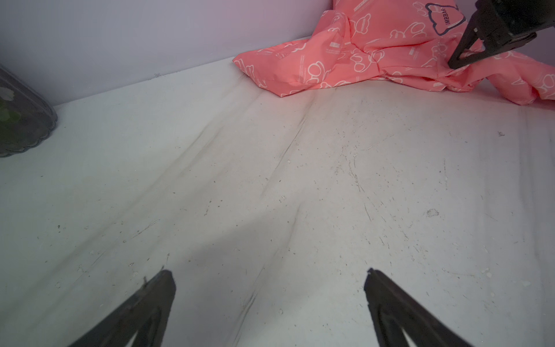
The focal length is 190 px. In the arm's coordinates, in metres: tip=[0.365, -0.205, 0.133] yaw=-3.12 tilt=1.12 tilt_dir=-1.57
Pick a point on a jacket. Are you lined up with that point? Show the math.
Jacket: pixel (345, 60)
Where the gripper would land if lowered vertically: (270, 304)
Gap right in the picture ≈ 0.151 m
Gap up in the picture ≈ 0.398 m
Picture right, in the arm's axes = (cos(yaw), sin(yaw)) = (cos(-3.12), sin(-3.12)) = (-1.000, -0.022)
Picture up, in the arm's axes = (-sin(yaw), cos(yaw)) = (0.022, -1.000)
Move = gap right × picture right + gap up × picture up = 0.151 × (-1.000, -0.022) + 0.398 × (0.022, -1.000) = (-0.142, -0.401) m
Goal = tip + move = (0.365, -0.205) + (-0.142, -0.401) = (0.223, -0.606) m
Length of the move = √((-0.142)² + (-0.401)²) = 0.425 m
Lined up (within 0.02 m)? 0.425 ≥ 0.02, so no
